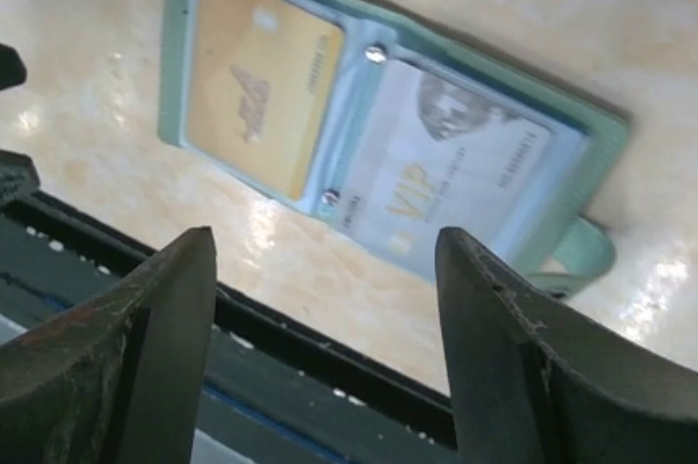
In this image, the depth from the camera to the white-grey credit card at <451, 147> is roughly 23 centimetres.
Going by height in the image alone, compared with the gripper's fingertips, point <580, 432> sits lower.
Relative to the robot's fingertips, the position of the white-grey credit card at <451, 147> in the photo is higher.
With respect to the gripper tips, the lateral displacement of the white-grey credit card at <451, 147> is 4 centimetres to the right.
